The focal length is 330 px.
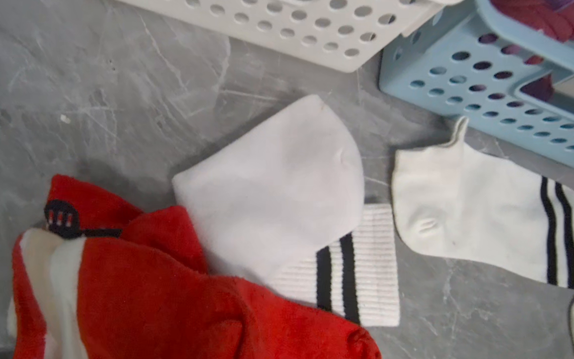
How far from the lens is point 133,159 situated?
0.181 m

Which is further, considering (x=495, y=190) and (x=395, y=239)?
(x=495, y=190)

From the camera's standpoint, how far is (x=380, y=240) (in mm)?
227

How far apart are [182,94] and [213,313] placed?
131mm

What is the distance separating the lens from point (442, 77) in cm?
24.0

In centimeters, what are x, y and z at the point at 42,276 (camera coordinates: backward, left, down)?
(-12.2, 10.3, 3.8)

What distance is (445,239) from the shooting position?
0.845 feet

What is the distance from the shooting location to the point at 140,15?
0.204 metres

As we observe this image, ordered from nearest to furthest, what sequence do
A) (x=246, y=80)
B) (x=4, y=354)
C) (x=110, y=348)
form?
(x=110, y=348), (x=4, y=354), (x=246, y=80)

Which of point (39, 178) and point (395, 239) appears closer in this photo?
point (39, 178)

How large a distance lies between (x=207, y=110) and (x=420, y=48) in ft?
0.431

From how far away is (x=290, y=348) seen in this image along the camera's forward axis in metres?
0.163

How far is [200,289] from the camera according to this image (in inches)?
5.05

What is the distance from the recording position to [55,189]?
13.2cm

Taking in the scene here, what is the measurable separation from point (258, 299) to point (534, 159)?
0.268 metres

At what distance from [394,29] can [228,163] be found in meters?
0.117

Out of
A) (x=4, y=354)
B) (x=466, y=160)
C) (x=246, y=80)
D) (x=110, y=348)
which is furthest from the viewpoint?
(x=466, y=160)

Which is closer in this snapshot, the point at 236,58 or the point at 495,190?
the point at 236,58

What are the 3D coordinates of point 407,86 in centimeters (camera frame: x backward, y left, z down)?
(-25.4, -7.7, -5.7)

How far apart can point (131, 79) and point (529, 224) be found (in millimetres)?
304

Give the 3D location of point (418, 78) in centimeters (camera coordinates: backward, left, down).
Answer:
(-24.5, -8.1, -5.9)

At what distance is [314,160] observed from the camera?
0.691 feet

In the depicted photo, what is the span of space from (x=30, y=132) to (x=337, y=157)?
0.580 ft
